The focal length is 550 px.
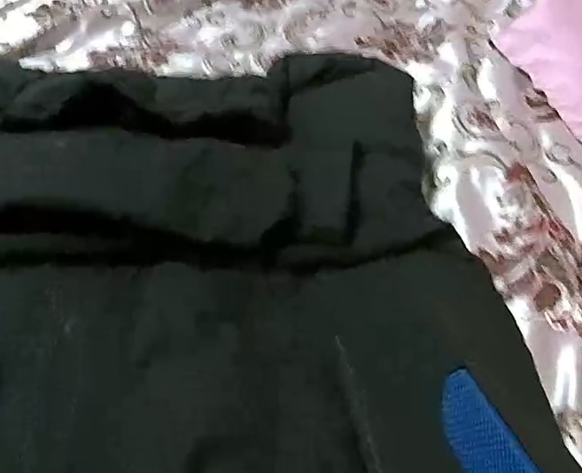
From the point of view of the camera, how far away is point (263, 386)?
10.58 inches

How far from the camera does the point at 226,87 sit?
0.472 meters

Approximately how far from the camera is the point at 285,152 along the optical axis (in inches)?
16.28

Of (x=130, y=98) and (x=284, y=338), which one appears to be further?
(x=130, y=98)

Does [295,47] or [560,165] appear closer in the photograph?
[560,165]

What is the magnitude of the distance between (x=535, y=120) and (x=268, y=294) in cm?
40.1

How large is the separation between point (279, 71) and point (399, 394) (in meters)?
0.346

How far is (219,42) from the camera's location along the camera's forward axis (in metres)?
0.717

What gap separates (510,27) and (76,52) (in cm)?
61.7

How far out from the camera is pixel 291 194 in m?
0.373

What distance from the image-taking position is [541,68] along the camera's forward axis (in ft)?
2.060

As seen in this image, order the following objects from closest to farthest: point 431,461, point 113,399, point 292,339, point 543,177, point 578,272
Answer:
point 431,461 < point 113,399 < point 292,339 < point 578,272 < point 543,177

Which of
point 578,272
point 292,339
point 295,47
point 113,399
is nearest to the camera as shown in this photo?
point 113,399

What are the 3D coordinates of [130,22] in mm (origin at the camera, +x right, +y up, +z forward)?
(-237, 326, 761)

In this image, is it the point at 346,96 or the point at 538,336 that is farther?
the point at 346,96

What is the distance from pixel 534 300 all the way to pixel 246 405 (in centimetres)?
20.2

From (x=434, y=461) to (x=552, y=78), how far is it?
557 mm

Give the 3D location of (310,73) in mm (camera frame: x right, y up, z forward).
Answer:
(21, 154, 504)

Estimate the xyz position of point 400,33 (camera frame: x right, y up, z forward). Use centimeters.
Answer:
(17.4, 30.4, 77.9)

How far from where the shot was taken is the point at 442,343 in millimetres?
288

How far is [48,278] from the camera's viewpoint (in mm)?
335

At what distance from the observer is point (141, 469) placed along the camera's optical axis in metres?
0.228

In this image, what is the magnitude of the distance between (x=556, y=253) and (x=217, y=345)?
0.249m
